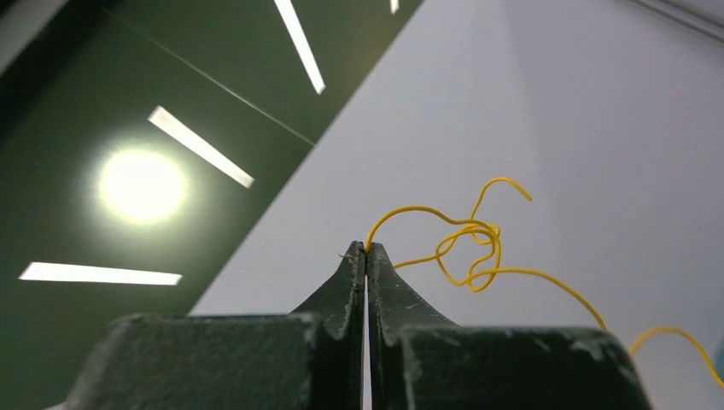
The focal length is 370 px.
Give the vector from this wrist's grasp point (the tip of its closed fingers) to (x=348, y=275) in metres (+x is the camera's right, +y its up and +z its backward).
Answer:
(-0.006, -0.001, 0.042)

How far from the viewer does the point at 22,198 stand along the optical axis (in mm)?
1124

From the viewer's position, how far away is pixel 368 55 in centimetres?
104.8

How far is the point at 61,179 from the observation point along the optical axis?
1125mm

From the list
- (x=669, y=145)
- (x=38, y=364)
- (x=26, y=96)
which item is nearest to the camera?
(x=669, y=145)

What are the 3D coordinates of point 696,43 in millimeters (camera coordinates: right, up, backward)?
(702, 346, -780)

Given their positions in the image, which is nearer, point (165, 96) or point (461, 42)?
point (461, 42)

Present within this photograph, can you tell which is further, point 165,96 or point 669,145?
point 165,96

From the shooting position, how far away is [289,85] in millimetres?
1063

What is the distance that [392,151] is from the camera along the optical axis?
80.5cm

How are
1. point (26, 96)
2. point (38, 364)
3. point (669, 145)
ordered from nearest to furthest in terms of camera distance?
point (669, 145), point (38, 364), point (26, 96)

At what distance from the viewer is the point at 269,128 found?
105.0 centimetres

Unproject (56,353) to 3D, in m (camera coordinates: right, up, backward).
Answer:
(-0.858, -0.408, -1.005)

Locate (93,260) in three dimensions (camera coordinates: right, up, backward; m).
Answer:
(-0.794, -0.161, -1.054)

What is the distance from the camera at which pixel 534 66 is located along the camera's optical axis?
810 millimetres

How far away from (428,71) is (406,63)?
0.05m

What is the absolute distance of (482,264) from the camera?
0.73 metres

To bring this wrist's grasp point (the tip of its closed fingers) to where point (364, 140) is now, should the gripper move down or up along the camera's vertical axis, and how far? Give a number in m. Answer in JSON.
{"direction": "up", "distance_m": 0.162}

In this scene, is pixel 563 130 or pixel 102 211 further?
pixel 102 211

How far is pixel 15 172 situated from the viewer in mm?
1143

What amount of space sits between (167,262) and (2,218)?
0.58 meters

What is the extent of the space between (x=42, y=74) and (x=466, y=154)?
1368 millimetres

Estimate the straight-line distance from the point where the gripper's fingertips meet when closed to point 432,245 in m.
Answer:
0.62

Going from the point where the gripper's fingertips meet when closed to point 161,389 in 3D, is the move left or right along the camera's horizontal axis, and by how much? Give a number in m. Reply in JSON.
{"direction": "left", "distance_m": 0.017}

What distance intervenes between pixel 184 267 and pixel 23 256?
0.53 meters

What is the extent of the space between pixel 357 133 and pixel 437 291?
1.245 ft

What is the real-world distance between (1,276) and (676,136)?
1778 mm
